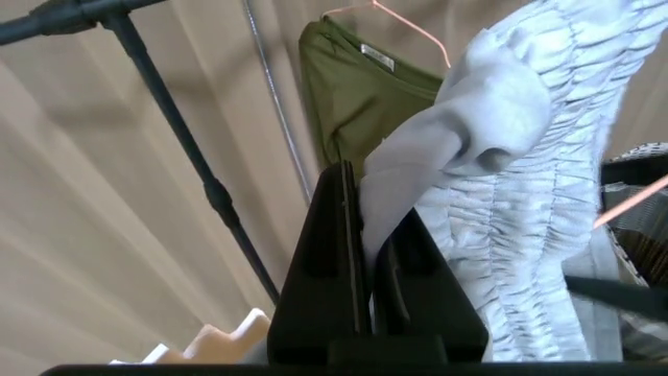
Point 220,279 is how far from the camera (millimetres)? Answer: 1065 millimetres.
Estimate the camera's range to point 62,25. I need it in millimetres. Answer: 334 millimetres.
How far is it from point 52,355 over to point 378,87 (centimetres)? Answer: 126.1 centimetres.
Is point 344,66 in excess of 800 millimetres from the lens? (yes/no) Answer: No.
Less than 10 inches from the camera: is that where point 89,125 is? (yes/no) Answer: No.
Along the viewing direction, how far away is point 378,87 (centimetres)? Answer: 49.8 centimetres.
